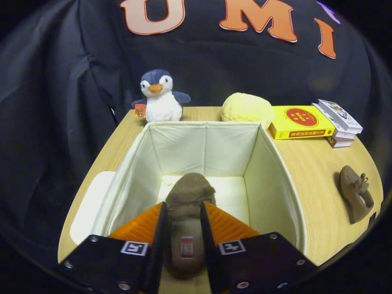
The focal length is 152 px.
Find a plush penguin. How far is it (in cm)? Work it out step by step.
Location: (161, 97)
Opposite edges: (145, 97), (183, 93)
Size in pixels = √((183 − 145)² + (97 − 93)²) = 38 px
Actual size ≈ 11.9 cm
Depth = focal length × actual size ÷ size in pixels = 152 × 11.9 ÷ 38 = 47.6 cm
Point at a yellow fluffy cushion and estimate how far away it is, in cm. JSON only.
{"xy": [247, 108], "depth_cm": 39.8}
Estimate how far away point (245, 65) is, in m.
0.547
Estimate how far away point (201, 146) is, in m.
0.267
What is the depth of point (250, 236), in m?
0.076
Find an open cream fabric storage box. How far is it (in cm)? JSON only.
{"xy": [277, 173], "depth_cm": 16.6}
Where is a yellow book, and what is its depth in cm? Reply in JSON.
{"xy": [300, 122], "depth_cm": 42.3}
